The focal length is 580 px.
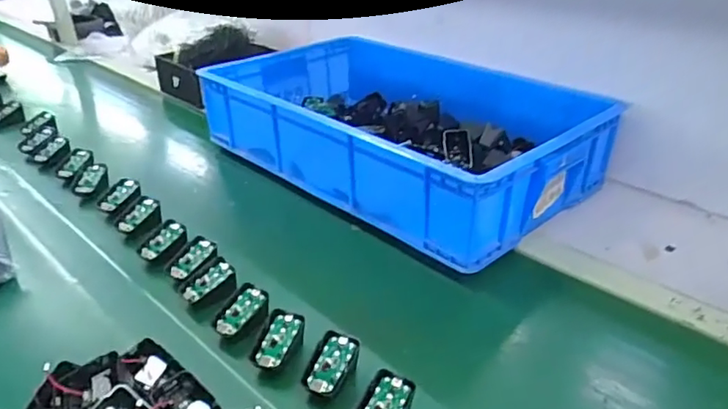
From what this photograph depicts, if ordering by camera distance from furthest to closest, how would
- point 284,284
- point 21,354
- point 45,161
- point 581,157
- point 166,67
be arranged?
point 166,67 > point 45,161 > point 284,284 > point 581,157 > point 21,354

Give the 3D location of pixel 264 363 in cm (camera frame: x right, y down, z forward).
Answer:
(-10.6, 17.0, 61.2)

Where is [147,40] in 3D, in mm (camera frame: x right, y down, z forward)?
(-595, -450, 1578)

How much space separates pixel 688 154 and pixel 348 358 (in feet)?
2.164

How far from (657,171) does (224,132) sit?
30.52 inches

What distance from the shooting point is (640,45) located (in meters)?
1.003

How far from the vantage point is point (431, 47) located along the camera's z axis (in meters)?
1.341

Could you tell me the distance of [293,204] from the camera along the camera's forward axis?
971 millimetres

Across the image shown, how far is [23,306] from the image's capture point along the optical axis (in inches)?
29.77

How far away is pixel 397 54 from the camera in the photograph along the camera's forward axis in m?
1.242

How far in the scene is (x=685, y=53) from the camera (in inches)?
36.19

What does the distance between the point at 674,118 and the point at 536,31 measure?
0.356m

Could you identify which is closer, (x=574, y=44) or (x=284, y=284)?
(x=284, y=284)

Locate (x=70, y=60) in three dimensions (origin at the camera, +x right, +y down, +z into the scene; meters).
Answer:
(-0.889, -0.436, 1.740)

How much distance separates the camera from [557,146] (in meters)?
0.762

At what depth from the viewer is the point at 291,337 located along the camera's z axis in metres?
0.633

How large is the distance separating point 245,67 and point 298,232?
0.384m

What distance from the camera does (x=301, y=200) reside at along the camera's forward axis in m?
0.964

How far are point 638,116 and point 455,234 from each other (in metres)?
0.504

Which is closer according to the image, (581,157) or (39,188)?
(581,157)

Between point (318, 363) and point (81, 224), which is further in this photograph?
point (81, 224)

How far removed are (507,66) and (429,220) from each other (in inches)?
24.52

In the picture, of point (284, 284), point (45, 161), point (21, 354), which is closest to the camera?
point (21, 354)
